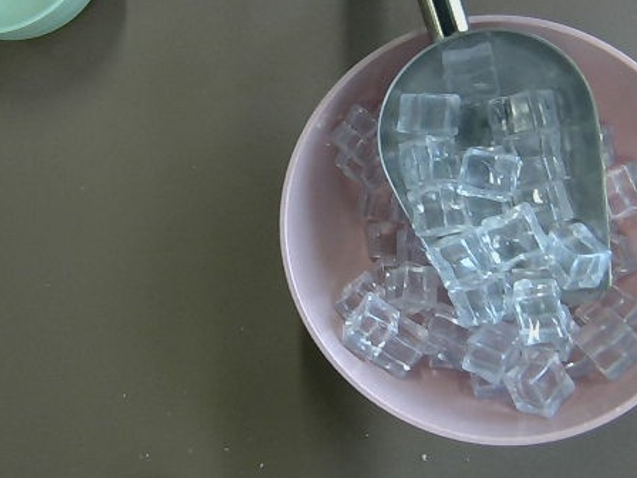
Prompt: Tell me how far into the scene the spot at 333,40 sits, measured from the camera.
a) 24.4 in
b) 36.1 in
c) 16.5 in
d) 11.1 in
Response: c) 16.5 in

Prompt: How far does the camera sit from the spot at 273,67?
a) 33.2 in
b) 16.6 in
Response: b) 16.6 in

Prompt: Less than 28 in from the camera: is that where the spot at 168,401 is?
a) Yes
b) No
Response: a) Yes

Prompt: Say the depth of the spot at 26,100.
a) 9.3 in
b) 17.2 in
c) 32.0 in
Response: b) 17.2 in

